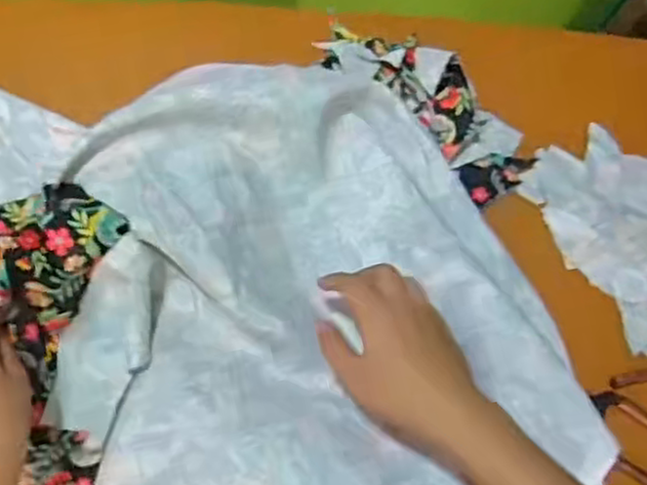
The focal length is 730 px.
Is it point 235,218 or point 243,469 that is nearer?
point 243,469

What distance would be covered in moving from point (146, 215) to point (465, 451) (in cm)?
25.4

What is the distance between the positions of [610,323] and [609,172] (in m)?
0.126

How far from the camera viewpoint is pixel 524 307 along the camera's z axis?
1.853 feet

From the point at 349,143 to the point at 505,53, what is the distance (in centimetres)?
37.0

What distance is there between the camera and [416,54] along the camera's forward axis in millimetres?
621

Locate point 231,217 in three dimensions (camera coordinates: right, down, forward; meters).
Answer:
(-0.068, -0.019, 0.535)

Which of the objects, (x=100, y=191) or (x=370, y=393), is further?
(x=100, y=191)

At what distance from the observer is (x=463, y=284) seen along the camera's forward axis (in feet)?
1.826

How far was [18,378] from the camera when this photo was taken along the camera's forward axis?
0.435 m

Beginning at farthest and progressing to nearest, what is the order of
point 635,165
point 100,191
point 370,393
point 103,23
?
point 103,23, point 635,165, point 100,191, point 370,393

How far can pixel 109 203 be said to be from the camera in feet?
1.644

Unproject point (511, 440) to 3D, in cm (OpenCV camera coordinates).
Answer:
(10.4, 11.0, 41.7)

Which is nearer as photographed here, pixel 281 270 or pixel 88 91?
pixel 281 270

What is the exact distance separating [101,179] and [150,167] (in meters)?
0.036

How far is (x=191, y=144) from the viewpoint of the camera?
541mm

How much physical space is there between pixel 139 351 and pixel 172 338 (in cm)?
2.8

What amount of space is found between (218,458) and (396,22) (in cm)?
61.9

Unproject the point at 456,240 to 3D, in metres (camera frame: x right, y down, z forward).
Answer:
(0.099, -0.001, 0.570)

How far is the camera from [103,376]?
0.523 m

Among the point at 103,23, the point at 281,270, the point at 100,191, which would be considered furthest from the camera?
the point at 103,23

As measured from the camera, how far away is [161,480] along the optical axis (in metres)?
0.490

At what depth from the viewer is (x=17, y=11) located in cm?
86.3
